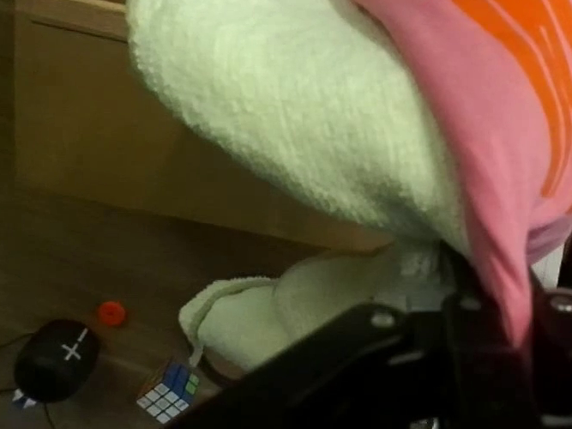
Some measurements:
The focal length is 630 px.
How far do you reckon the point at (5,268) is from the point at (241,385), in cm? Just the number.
93
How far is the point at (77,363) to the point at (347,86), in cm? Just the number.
87
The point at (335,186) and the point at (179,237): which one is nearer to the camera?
point at (335,186)
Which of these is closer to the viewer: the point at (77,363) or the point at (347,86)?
point at (347,86)
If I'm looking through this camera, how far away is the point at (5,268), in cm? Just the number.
95
